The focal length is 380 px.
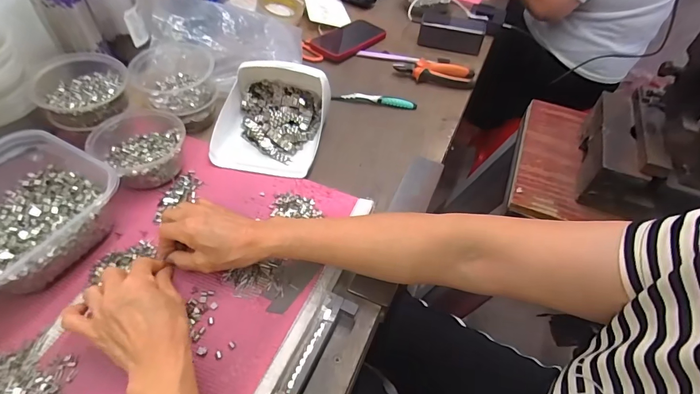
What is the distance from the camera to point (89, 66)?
53.9 centimetres

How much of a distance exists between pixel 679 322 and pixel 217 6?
73.6 cm

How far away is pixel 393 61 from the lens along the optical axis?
29.41 inches

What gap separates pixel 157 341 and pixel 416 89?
0.575m

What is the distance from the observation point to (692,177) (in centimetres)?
51.7

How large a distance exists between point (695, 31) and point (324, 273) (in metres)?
2.118

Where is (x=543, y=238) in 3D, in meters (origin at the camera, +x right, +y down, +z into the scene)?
(0.168, 0.036, 0.330)

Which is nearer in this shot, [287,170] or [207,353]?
[207,353]

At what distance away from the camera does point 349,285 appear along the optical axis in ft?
1.464

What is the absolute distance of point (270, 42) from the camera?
0.698 m

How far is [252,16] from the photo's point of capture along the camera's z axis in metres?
0.702

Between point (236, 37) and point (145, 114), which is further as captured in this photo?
point (236, 37)

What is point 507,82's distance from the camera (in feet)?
3.184

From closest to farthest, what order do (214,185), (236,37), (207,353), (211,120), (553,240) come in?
(553,240)
(207,353)
(214,185)
(211,120)
(236,37)

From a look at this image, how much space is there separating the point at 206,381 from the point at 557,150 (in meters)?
0.641

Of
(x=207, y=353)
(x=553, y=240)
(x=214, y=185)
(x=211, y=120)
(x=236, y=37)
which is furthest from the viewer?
(x=236, y=37)

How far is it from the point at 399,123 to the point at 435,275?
1.096 feet

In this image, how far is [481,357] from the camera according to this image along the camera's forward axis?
1.840 feet

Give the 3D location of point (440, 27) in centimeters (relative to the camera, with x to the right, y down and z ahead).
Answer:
(18.4, -34.6, 77.5)

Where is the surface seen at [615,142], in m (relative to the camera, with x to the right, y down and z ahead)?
(0.397, -0.081, 0.569)

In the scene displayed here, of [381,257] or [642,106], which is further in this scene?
[642,106]

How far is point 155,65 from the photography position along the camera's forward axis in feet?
1.950

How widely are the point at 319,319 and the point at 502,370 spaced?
1.057ft
